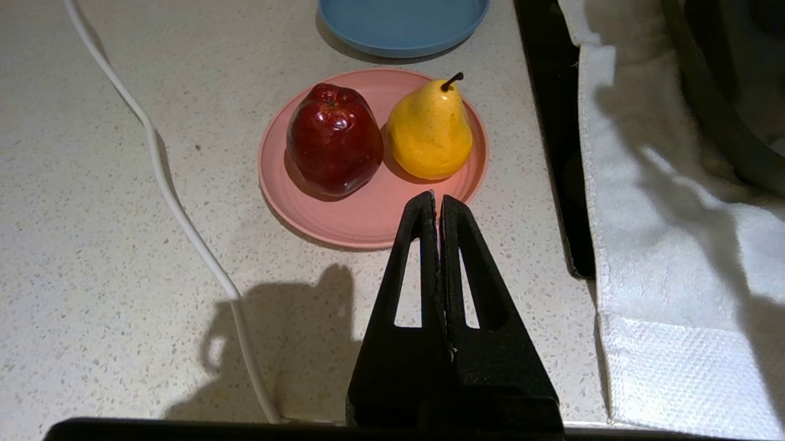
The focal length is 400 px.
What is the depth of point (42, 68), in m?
0.448
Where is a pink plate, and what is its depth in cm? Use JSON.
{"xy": [368, 215], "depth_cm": 33.2}
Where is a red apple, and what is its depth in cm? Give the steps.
Position in the image: (334, 140)
Edges: (312, 88), (353, 191)
Span in the image = √((353 − 312)² + (191 − 88)²) = 111 px
Real span ≈ 8.2 cm
Distance = focal length × real span ÷ span in the image = 400 × 8.2 ÷ 111 = 29.5 cm
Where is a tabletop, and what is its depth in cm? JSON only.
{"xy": [111, 257], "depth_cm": 32.4}
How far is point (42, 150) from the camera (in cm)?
38.6
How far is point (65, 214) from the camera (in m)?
0.347
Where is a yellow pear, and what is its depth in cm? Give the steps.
Position in the image: (429, 131)
Edges: (421, 88), (437, 180)
Span in the image = √((437 − 421)² + (180 − 88)²) = 93 px
Real span ≈ 7.4 cm
Distance = focal length × real span ÷ span in the image = 400 × 7.4 ÷ 93 = 31.8 cm
